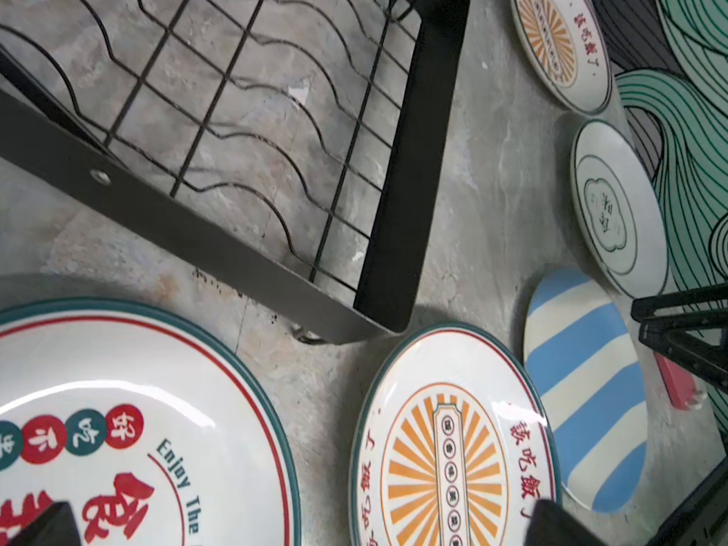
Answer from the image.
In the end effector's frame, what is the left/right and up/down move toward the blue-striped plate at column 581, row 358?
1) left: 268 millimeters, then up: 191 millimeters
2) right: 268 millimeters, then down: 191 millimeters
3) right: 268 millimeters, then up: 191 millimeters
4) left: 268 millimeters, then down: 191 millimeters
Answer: 2)
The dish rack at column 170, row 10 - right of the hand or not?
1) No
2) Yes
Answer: 1)
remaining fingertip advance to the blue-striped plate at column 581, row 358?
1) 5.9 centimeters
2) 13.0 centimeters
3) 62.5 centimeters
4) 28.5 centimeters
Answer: 4)
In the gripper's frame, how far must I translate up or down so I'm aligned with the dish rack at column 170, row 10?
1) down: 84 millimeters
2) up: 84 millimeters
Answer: 2)
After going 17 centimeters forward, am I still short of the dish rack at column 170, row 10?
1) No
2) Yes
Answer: 2)
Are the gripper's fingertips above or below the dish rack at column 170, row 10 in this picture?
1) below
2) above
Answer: 1)
